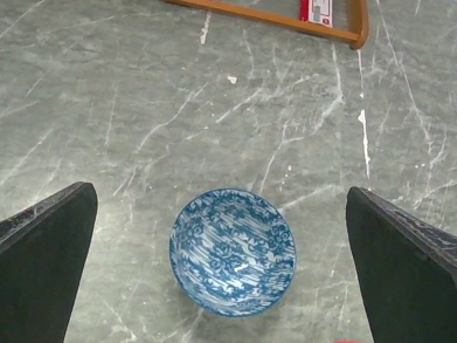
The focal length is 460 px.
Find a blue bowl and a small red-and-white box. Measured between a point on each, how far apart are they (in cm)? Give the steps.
Blue bowl: at (230, 240), depth ≈ 46.7 cm
Small red-and-white box: at (316, 0), depth ≈ 65.4 cm
Difference across the image ≈ 32.6 cm
Depth difference = 65.4 − 46.7 = 18.7 cm
Total distance = √(difference across the image² + depth difference²) = √(32.6² + 18.7²) = 37.6 cm
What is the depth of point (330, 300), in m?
0.471
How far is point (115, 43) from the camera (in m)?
0.571
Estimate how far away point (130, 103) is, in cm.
53.4
